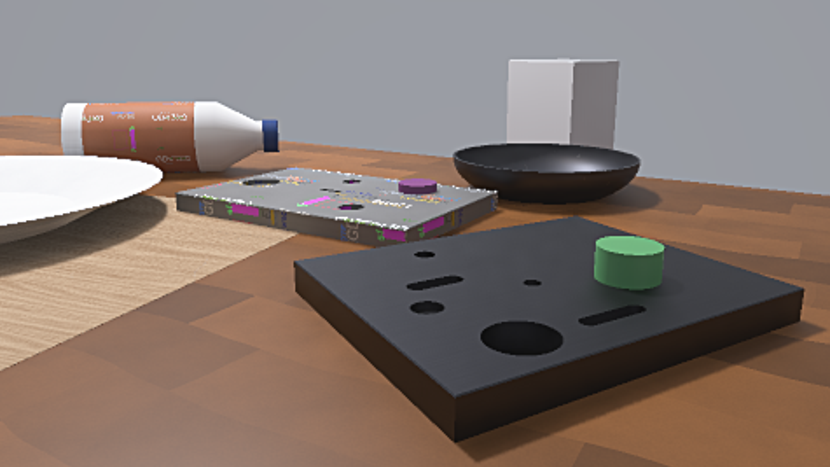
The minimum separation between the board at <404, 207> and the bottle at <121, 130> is 57mm.
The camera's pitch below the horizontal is 16°.
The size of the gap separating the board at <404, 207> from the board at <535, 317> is 30mm.
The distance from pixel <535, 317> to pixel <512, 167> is 360mm.
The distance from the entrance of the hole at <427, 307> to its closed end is 4mm.
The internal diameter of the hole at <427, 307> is 13mm.
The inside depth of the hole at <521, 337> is 11mm.
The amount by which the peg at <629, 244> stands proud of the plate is 15mm.
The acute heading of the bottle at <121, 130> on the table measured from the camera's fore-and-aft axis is 80°.
